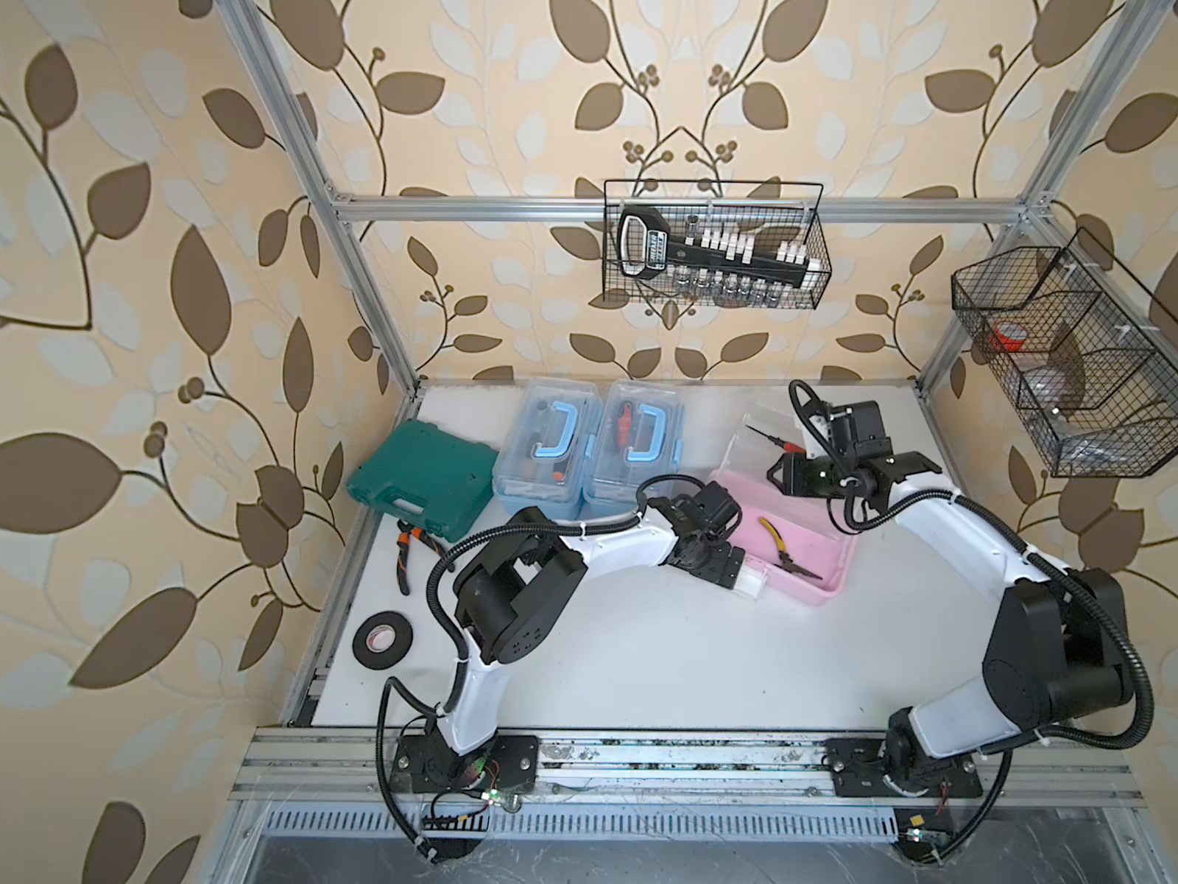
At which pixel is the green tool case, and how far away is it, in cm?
(441, 480), 100.4 cm
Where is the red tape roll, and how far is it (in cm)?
(1006, 336), 82.1 cm
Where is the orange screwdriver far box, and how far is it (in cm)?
(623, 423), 105.5 cm
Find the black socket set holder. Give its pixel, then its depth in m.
(646, 250), 0.880 m
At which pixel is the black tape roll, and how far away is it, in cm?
(400, 647), 85.0 cm
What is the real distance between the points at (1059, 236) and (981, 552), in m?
0.662
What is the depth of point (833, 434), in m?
0.731
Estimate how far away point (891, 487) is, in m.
0.616
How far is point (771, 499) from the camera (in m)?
0.956
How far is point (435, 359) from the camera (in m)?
1.220
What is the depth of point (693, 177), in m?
0.904
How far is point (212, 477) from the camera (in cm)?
70.6
